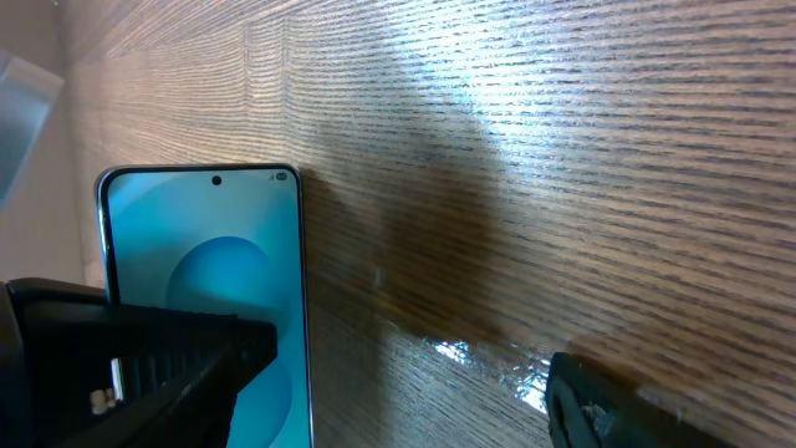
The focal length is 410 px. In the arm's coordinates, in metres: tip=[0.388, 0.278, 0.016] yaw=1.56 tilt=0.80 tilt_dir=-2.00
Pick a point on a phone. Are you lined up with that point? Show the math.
Phone: at (203, 229)
Going straight down, the gripper lands at: (464, 334)
Error right in the image ≈ -0.074 m
Error up in the image ≈ 0.027 m
Image right, in the arm's axes = (cos(yaw), sin(yaw)) = (cos(1.56), sin(1.56)) = (0.011, 1.000)
Image up, in the arm's axes = (-sin(yaw), cos(yaw)) = (-1.000, 0.011)
Move = error right · image right + error up · image up = -0.074 · (0.011, 1.000) + 0.027 · (-1.000, 0.011) = (-0.028, -0.074) m
New position = tip + move = (0.388, 0.278) + (-0.028, -0.074) = (0.360, 0.204) m
Length of the move = √((-0.028)² + (-0.074)²) = 0.079 m
Lined up (within 0.02 m)? 0.079 ≥ 0.02, so no
